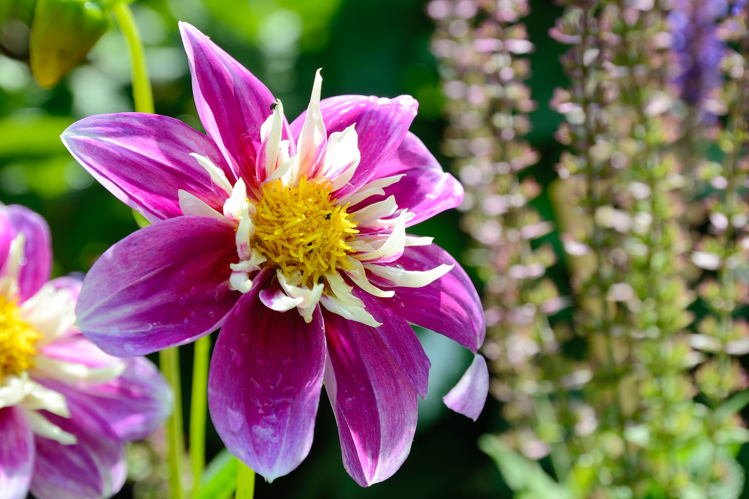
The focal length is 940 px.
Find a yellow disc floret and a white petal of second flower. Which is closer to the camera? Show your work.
Yellow disc floret: pixel (303, 229), depth ≈ 21.3 cm
White petal of second flower: pixel (75, 370), depth ≈ 24.7 cm
Comparison: 21.3 < 24.7
Closer to the camera: yellow disc floret
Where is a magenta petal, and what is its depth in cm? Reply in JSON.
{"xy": [267, 384], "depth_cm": 19.7}
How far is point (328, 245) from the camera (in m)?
0.215
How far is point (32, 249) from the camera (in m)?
0.271
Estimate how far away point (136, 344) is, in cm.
18.7
